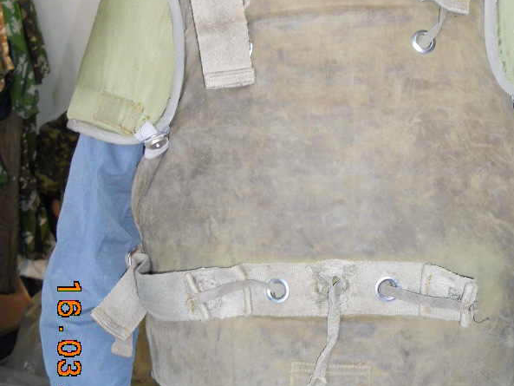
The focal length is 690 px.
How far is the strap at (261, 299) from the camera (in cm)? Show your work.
Opposite edges: (93, 319), (477, 284)
Physical size ≈ 37.0 cm
Apparent size = sqrt((477 - 93)^2 + (319 - 284)^2) = 386 px
Depth = focal length * physical size / apparent size = 690 * 37.0 / 386 = 66.1 cm
